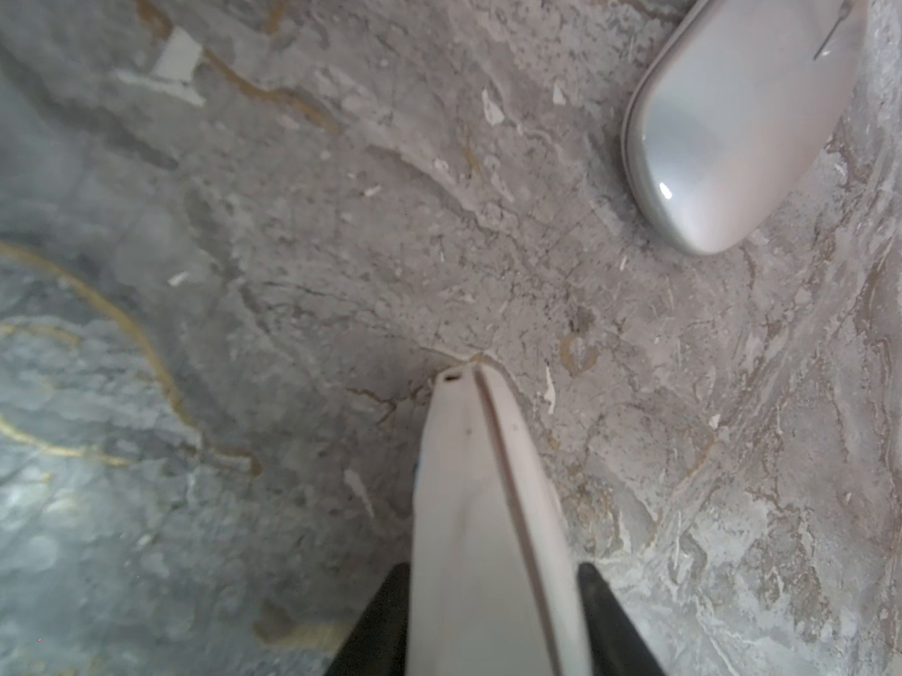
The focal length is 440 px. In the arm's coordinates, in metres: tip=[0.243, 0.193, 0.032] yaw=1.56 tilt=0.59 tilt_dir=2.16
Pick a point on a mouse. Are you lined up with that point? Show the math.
Mouse: pixel (745, 88)
Going straight down, the gripper lands at: (455, 525)
Gap right in the picture ~ 0.069 m
Gap up in the picture ~ 0.105 m
Picture right, in the arm's axes = (cos(yaw), sin(yaw)) = (cos(1.56), sin(1.56)) = (0.011, 1.000)
Picture up, in the arm's axes = (-sin(yaw), cos(yaw)) = (-1.000, 0.011)
Move = gap right * picture right + gap up * picture up = 0.069 * (0.011, 1.000) + 0.105 * (-1.000, 0.011) = (-0.104, 0.070) m
New position = tip + move = (0.243, 0.193) + (-0.104, 0.070) = (0.139, 0.263) m
Distance to move = sqrt((-0.104)**2 + 0.070**2) = 0.125 m
Lined up (within 0.02 m)? 0.125 >= 0.02, so no
